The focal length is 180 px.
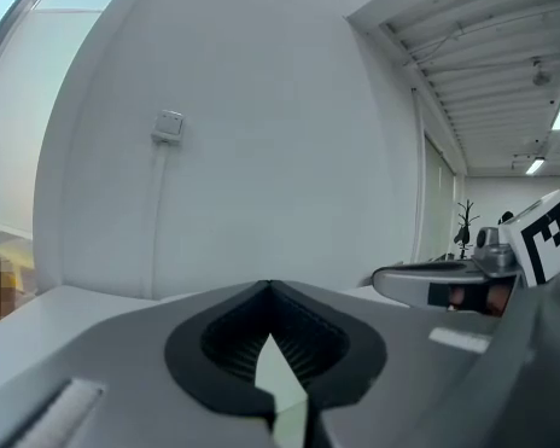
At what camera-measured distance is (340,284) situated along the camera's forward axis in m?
0.925

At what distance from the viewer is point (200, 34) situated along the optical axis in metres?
0.388

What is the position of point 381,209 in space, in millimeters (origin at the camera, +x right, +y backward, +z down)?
(640, -1066, -75)

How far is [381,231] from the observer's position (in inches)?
43.11

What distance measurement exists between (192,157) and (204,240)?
257mm

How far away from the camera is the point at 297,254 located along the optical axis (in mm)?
736

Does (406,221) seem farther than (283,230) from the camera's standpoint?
Yes

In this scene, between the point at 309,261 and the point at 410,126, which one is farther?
the point at 410,126

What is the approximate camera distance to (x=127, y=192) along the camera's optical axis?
1.321ft

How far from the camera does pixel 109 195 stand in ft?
1.234

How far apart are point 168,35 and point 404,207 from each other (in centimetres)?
172.5

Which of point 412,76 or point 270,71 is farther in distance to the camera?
point 412,76

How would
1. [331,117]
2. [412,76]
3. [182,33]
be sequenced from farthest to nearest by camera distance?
[412,76] > [331,117] > [182,33]

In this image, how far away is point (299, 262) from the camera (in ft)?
2.462

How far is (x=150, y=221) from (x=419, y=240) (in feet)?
6.526

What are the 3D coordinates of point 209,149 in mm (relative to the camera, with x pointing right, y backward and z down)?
(-217, -501, -225)

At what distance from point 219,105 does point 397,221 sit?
52.94 inches

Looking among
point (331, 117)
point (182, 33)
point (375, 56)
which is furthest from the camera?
point (375, 56)

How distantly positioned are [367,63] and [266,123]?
3.355 feet

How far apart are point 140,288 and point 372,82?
1.603 metres

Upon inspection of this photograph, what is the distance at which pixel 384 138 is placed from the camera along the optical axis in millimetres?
1027

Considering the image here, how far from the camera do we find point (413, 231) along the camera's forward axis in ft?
4.746

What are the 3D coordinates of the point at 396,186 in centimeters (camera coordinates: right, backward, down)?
(83.9, -116.9, -24.4)
